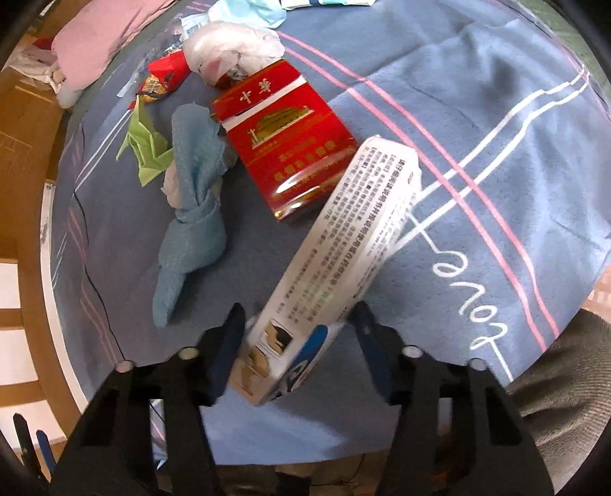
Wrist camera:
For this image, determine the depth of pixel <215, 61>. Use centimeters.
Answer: Approximately 11.6 cm.
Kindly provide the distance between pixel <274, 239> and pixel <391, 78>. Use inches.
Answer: Approximately 5.3 in.
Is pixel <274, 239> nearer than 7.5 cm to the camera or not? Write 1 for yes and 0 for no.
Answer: 0
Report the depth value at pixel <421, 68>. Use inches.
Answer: Approximately 4.5 in.
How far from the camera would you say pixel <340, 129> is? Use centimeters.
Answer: Approximately 10.5 cm.
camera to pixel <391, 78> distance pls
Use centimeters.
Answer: Approximately 12.0 cm.
